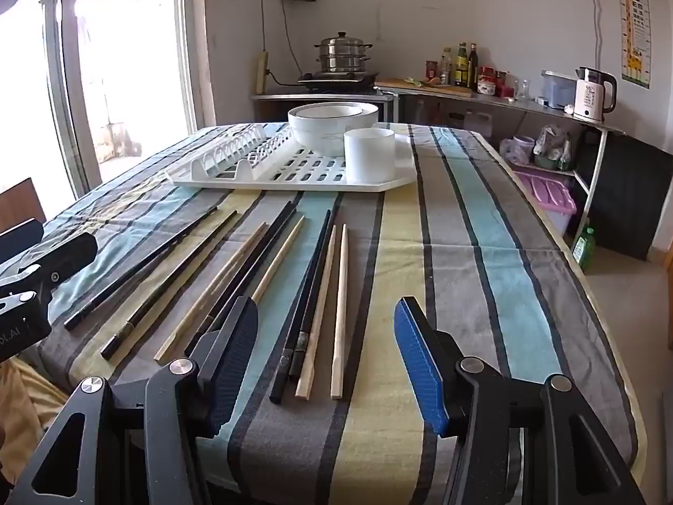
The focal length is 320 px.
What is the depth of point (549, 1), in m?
1.039
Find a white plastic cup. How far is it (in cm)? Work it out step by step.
Pixel: (370, 147)
Opposite edges: (345, 155), (394, 155)
Size in pixels = 394 − 345 = 49 px
Real size ≈ 6.4 cm
Depth = focal length × real size / size in pixels = 320 × 6.4 / 49 = 41.8 cm
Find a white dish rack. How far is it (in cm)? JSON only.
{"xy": [247, 171], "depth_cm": 43.2}
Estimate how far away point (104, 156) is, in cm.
303.7
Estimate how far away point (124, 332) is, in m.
0.202
